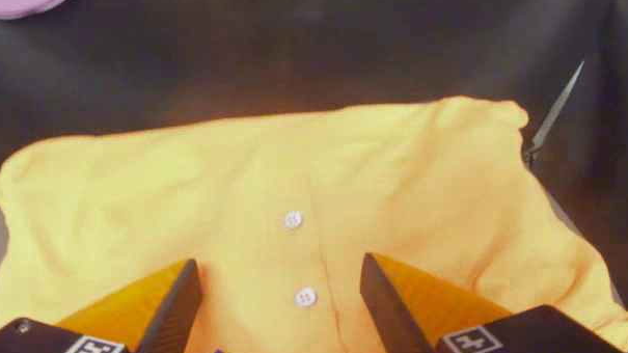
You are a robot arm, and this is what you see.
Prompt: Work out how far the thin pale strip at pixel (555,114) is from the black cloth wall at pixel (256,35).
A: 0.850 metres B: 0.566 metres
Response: A

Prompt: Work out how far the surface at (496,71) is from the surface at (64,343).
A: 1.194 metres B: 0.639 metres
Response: B

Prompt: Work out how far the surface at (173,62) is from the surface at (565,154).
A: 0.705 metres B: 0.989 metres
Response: B

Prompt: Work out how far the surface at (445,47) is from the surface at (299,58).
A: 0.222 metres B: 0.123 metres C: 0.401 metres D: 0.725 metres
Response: A

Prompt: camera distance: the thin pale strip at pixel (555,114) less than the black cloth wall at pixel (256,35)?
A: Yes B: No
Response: B

